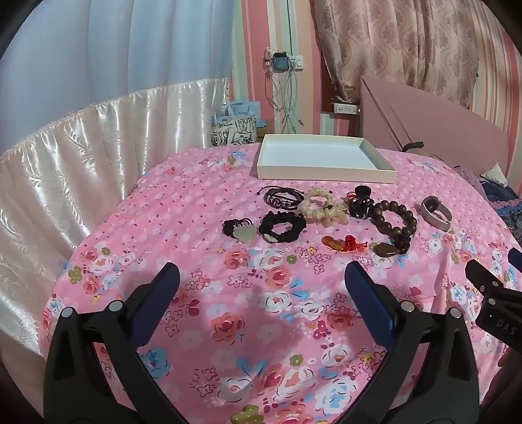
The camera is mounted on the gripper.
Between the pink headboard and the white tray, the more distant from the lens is the pink headboard.
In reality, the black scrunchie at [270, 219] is 2.8 inches wide.
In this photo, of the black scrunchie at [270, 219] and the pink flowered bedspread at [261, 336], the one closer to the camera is the pink flowered bedspread.
